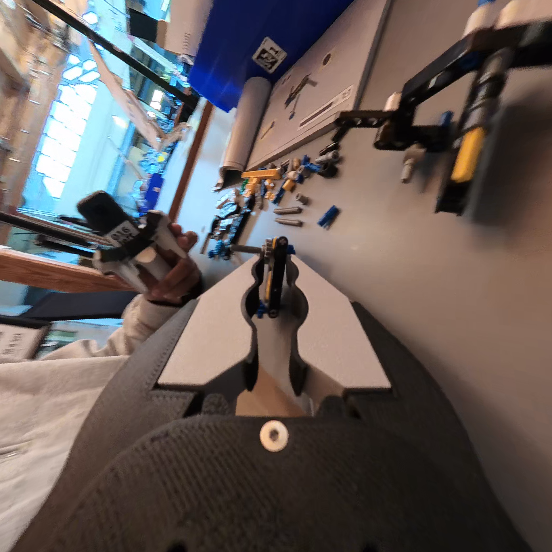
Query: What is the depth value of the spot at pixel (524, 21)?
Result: 6.9 centimetres
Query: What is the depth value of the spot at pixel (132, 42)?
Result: 456.3 centimetres
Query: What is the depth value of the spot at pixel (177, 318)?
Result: 8.6 centimetres
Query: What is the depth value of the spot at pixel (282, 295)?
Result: 17.6 centimetres
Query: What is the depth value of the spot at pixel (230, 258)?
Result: 28.8 centimetres
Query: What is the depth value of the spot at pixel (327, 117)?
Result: 18.7 centimetres
